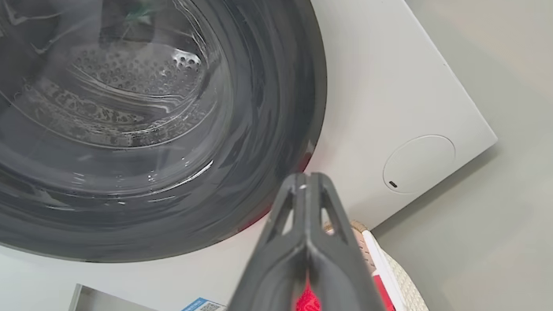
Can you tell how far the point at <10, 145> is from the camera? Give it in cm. Roughly 49.6 centimetres.
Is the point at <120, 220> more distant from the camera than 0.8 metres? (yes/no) no
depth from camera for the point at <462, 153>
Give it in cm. I'd estimate 56.1 centimetres.
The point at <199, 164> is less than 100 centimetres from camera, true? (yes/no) yes
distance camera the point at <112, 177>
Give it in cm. The point at <112, 177> sits about 53.8 centimetres away.
